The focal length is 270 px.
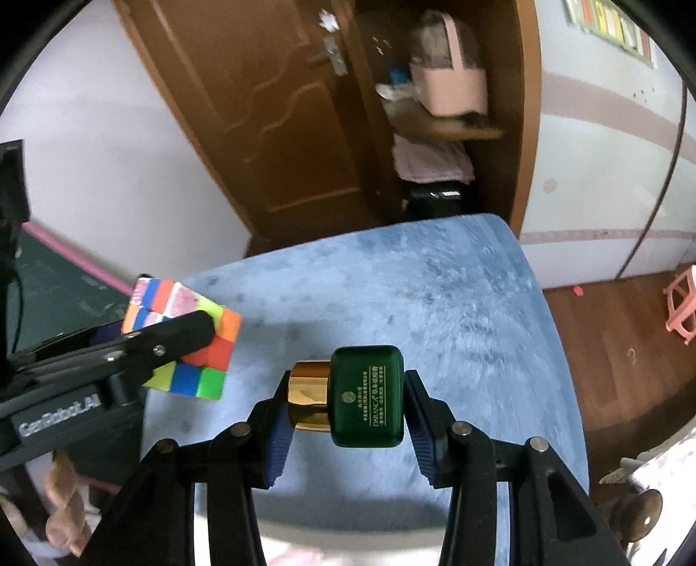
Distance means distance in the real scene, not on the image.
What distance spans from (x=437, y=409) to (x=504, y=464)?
0.033 m

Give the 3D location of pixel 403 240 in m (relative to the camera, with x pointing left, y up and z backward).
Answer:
(-0.089, 0.088, -0.383)

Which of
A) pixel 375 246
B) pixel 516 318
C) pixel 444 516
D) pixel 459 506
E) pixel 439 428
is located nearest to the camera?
pixel 459 506

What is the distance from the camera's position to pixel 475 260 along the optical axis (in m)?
0.325

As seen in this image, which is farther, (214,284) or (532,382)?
(214,284)

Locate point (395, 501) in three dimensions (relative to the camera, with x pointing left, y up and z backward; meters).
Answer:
(-0.051, -0.198, -0.204)

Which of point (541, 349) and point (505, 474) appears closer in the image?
point (505, 474)

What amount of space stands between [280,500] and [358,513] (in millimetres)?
84

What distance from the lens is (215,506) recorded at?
0.146ft

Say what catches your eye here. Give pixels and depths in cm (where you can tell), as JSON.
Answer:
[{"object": "dark green bottle", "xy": [368, 396], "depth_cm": 9.2}, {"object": "mat", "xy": [457, 305], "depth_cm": 30.1}, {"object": "cube", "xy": [209, 354]}, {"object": "gold cap", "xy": [309, 401], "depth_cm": 9.6}]

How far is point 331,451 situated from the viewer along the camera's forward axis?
0.812ft

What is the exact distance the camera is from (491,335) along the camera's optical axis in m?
0.268

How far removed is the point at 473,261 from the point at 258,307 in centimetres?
31.9

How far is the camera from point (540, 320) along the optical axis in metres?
0.253

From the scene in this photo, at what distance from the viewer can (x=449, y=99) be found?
0.494 metres

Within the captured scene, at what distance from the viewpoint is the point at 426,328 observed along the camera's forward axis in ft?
0.979

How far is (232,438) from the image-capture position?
72 mm

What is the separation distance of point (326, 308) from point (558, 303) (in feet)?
3.297
